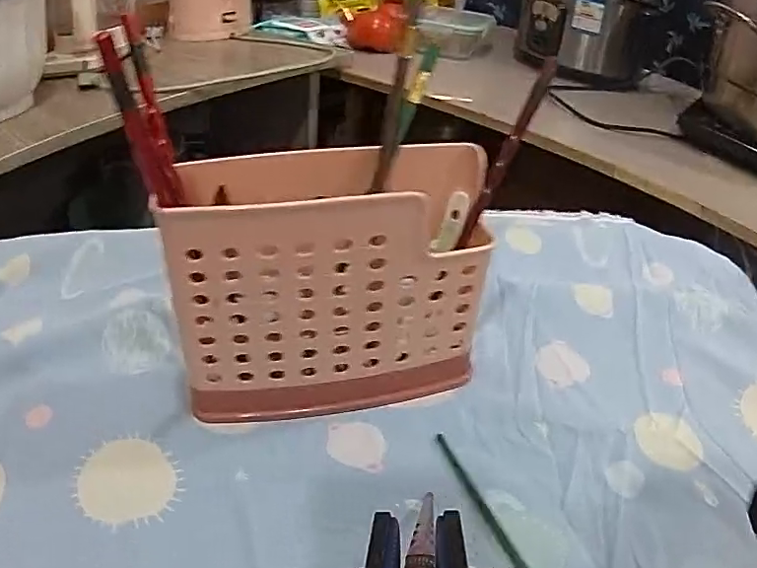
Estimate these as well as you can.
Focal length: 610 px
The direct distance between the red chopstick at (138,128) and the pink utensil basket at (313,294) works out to 129 mm.
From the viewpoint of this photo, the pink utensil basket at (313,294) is 319 mm away.
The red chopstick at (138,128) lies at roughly 225 mm from the camera.
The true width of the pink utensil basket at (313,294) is 177 mm.
